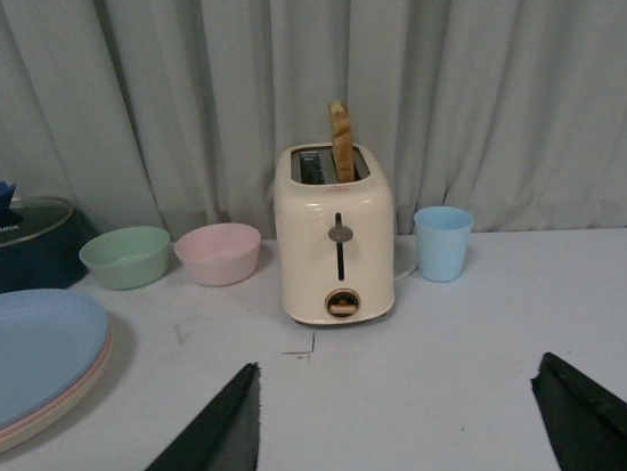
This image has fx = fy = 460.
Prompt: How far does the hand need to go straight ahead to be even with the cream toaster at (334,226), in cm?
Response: roughly 34.4cm

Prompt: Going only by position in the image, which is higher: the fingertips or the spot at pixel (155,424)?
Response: the fingertips

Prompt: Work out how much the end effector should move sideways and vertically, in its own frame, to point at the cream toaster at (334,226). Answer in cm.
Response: 1.6cm to the left / 12.7cm down

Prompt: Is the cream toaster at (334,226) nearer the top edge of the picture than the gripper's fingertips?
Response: yes

